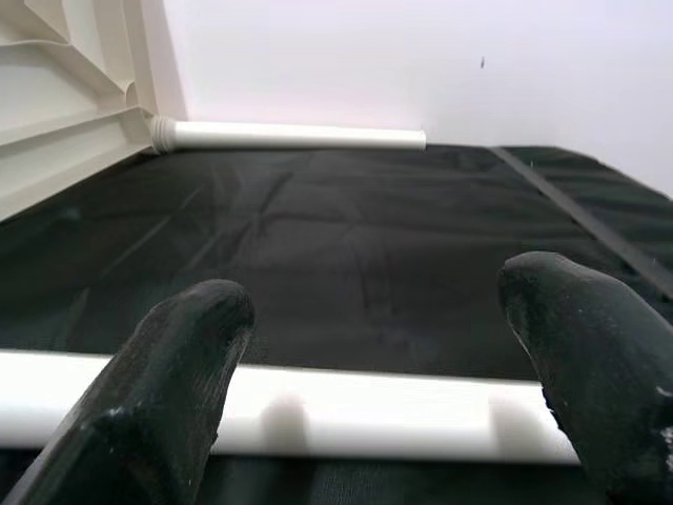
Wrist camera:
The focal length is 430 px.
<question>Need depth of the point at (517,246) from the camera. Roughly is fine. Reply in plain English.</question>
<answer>Measured from the camera, the point at (517,246) is 12 inches away.</answer>
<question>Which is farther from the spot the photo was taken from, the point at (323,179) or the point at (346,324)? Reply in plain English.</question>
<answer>Comparing how far the point at (323,179) and the point at (346,324) are from the camera, the farther is the point at (323,179).</answer>
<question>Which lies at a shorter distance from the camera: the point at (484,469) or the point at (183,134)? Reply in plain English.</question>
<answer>The point at (484,469) and the point at (183,134) differ in depth, and the closer of them is the point at (484,469).</answer>
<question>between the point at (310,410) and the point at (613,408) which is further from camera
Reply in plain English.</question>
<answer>In this photo, of the point at (310,410) and the point at (613,408), the more distant one is the point at (310,410).</answer>
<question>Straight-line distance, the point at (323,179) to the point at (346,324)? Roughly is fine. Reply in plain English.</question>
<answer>From the point at (323,179) to the point at (346,324) it is 11 inches.</answer>
